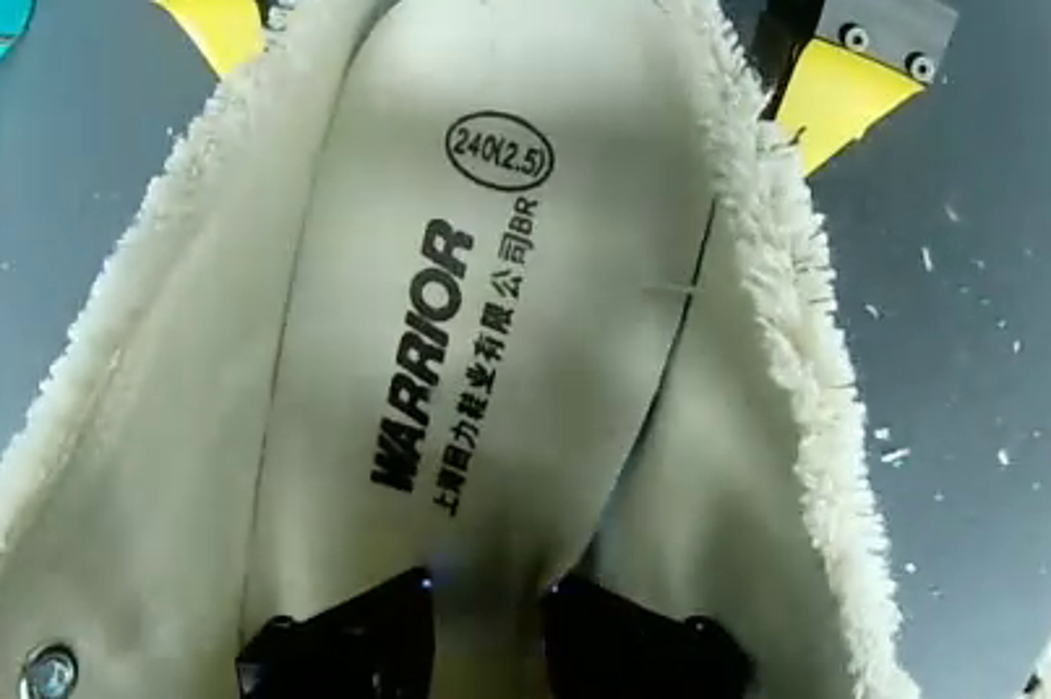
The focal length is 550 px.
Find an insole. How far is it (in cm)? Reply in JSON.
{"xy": [512, 207], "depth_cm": 8.5}
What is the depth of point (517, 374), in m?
0.09
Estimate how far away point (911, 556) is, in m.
0.10
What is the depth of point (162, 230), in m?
0.06
